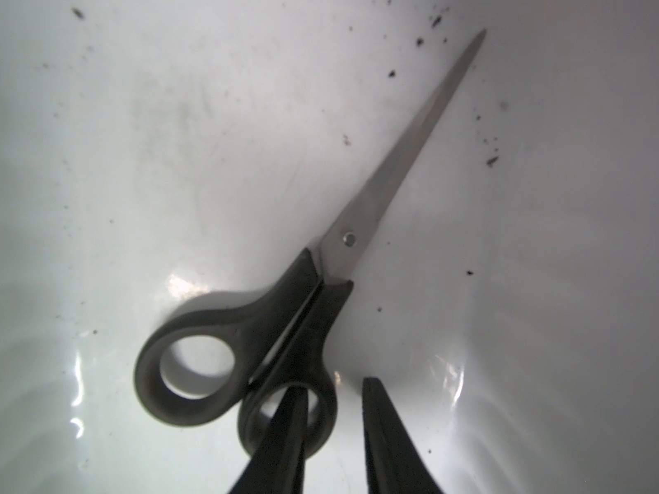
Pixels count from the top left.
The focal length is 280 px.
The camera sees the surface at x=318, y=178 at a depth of 8 centimetres.
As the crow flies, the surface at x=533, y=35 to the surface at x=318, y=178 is 7 centimetres.
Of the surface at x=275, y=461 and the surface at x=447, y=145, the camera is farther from the surface at x=447, y=145.
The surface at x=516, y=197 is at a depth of 9 centimetres.
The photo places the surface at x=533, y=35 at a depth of 8 centimetres.
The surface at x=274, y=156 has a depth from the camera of 8 centimetres.
